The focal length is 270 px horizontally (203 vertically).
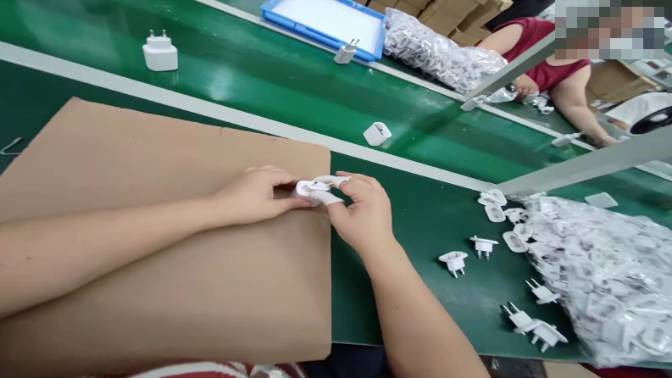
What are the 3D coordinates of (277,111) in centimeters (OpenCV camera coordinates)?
(-11.9, -21.0, 51.0)

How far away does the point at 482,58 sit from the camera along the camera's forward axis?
2.596ft

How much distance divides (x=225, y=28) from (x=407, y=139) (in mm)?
537

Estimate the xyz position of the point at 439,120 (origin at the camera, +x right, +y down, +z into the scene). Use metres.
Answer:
(0.279, -0.247, 0.708)

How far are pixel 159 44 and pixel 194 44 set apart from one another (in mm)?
156

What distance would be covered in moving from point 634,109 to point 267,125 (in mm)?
2209

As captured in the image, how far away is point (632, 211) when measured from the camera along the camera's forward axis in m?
0.74

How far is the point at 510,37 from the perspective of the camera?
3.240ft

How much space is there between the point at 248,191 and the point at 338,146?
0.24 meters

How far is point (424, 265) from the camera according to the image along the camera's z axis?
0.44 metres

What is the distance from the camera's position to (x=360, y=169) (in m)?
0.48

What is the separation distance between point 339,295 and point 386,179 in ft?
0.86

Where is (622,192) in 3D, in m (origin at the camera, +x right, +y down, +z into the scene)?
(0.828, 0.009, 0.825)

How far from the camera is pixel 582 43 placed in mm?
1840

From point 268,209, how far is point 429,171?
37.2 centimetres

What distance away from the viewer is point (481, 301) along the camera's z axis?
44.8 centimetres

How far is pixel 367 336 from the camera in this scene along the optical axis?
356 mm

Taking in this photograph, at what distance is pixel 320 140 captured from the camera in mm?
475
